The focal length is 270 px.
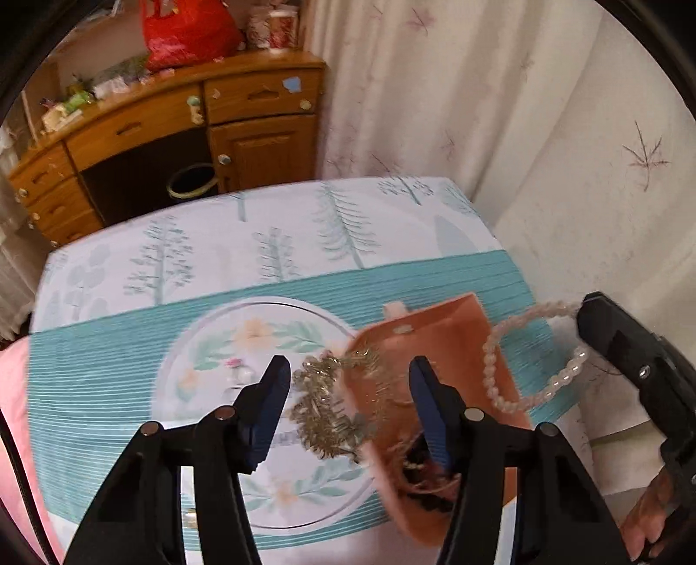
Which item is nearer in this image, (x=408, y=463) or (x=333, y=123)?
(x=408, y=463)

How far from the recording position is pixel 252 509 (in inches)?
5.67

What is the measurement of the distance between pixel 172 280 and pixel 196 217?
0.09 meters

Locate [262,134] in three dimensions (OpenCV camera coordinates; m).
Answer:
(-0.258, -0.494, 0.691)

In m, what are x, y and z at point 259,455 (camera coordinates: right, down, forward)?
(-0.027, 0.050, 0.069)

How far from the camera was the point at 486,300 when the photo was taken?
273 millimetres

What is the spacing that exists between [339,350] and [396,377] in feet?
0.18

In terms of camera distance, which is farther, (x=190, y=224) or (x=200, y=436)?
(x=190, y=224)

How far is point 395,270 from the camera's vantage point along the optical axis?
0.27 m

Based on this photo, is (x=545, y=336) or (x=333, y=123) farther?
(x=333, y=123)

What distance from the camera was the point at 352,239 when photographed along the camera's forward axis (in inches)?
11.21

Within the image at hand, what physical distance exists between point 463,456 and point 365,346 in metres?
0.14

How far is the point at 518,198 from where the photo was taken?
27.5cm

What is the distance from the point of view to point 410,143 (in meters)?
0.48

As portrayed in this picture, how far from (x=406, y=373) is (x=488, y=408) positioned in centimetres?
8.8

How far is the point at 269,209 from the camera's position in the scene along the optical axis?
0.956 ft

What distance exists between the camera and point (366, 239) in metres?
0.29

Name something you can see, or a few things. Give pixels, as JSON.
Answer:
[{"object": "gold hair comb", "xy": [335, 404]}]
